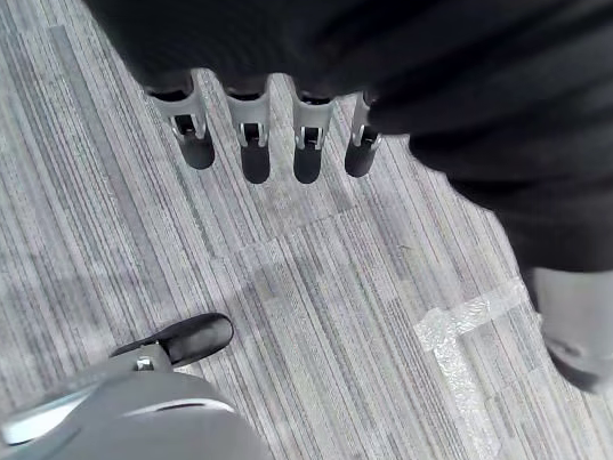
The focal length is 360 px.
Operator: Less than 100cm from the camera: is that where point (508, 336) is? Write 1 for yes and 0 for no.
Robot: 1
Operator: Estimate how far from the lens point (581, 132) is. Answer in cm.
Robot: approx. 6.3cm
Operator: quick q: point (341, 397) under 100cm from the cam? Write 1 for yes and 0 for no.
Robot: 1
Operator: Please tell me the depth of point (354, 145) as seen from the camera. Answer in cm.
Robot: approx. 19.1cm
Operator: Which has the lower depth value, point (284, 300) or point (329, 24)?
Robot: point (329, 24)
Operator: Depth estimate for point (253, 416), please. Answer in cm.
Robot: approx. 58.5cm
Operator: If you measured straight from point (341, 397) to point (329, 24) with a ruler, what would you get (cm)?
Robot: approx. 65.1cm
